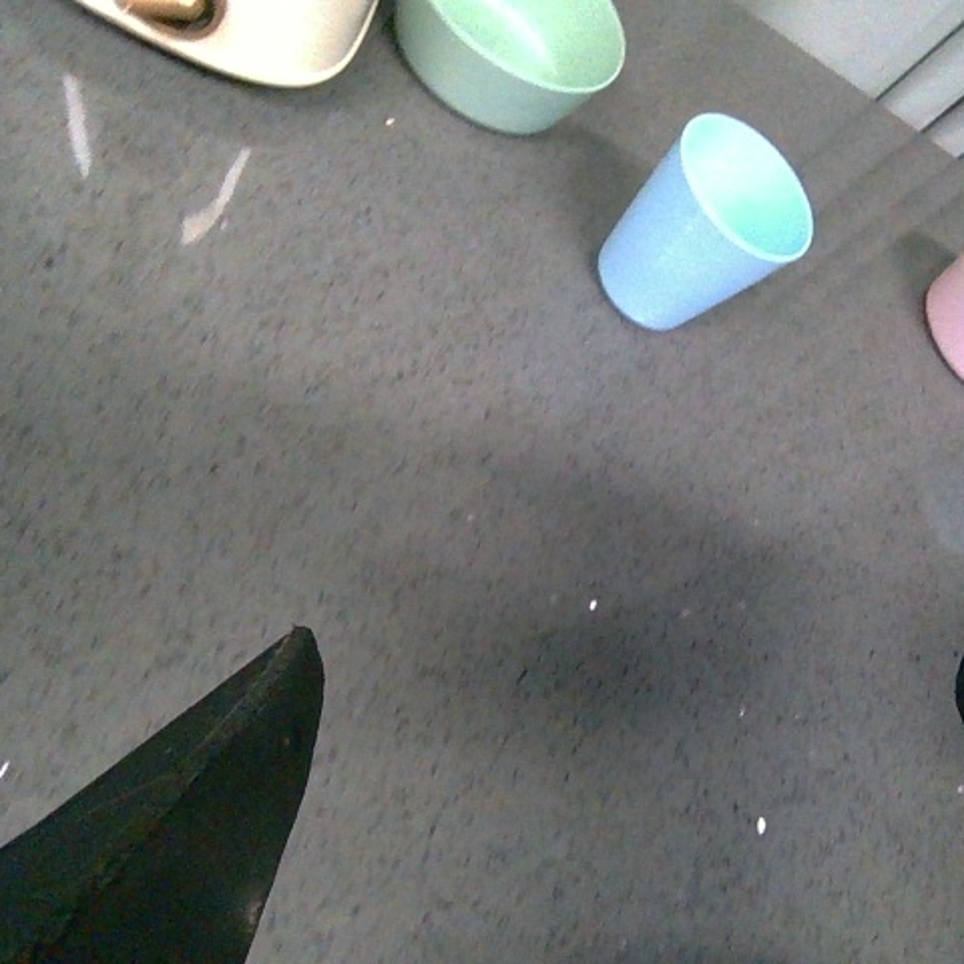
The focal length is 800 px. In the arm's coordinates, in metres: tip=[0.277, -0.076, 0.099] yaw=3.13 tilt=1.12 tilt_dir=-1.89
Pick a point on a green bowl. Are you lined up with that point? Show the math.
Green bowl: at (478, 71)
Where the gripper would land if lowered straight down: (253, 815)
Offset right in the image ≈ 0.024 m
Offset up in the image ≈ 0.307 m
Image right, in the arm's axes = (cos(yaw), sin(yaw)) = (cos(3.13), sin(3.13)) = (-1.000, 0.012)
Image up, in the arm's axes = (-sin(yaw), cos(yaw)) = (-0.012, -1.000)
Move = offset right × image right + offset up × image up = 0.024 × (-1.000, 0.012) + 0.307 × (-0.012, -1.000) = (-0.028, -0.307) m
New position = tip + move = (0.277, -0.076) + (-0.028, -0.307) = (0.249, -0.383) m
Distance to move = √((-0.028)² + (-0.307)²) = 0.308 m
Lined up (within 0.02 m)? 0.308 ≥ 0.02, so no
